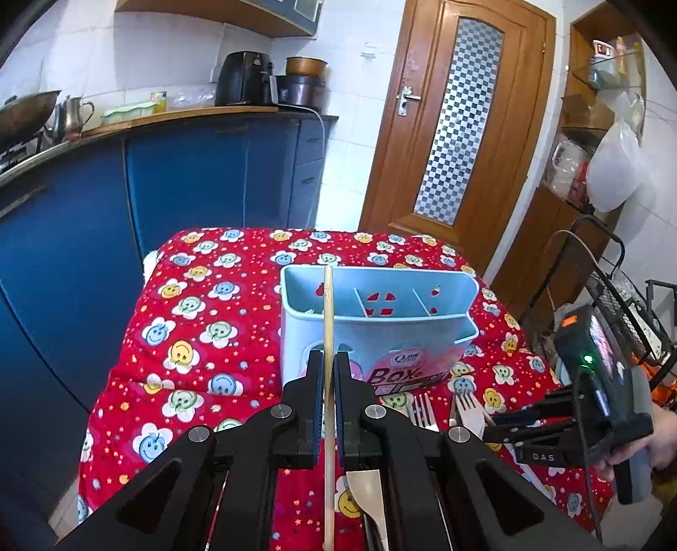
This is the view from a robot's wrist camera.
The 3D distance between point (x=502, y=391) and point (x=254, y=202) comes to one thousand twenty-three millimetres.
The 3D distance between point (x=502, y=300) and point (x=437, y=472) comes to one thousand four hundred twenty-nine millimetres.
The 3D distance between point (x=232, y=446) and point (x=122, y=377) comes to two hundred thirty-six millimetres.
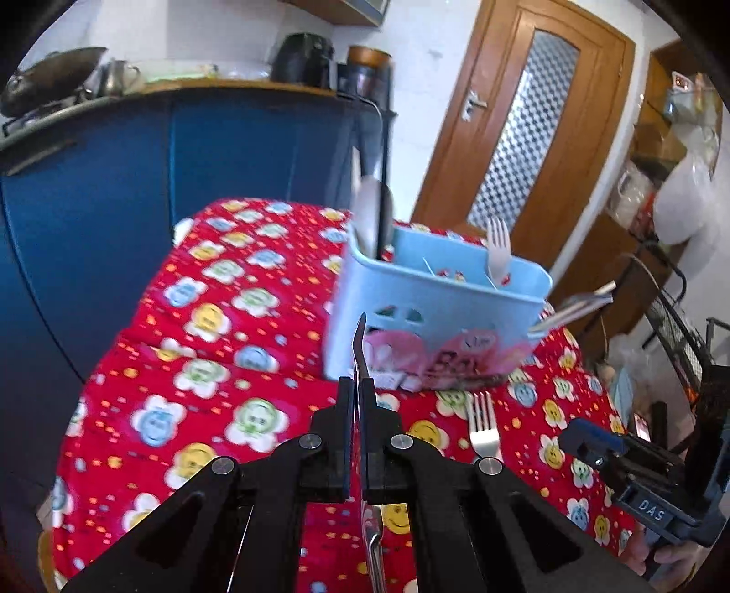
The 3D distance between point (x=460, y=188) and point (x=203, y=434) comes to one thousand five hundred forty-five millimetres.
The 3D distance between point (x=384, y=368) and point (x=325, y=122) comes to nine hundred eighty-two millimetres.
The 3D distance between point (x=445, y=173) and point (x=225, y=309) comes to one thousand four hundred forty-three millimetres.
